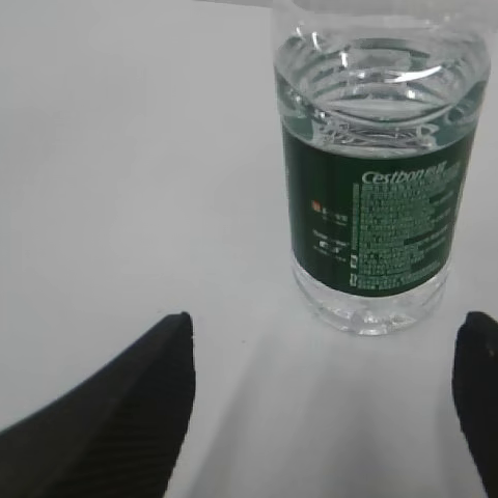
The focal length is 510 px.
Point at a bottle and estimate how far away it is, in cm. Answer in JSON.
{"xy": [381, 78], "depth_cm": 12.8}
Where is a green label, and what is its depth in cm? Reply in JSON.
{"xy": [371, 220], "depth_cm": 14.6}
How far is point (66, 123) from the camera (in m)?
0.304
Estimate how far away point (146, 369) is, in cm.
9.1
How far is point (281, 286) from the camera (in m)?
0.206
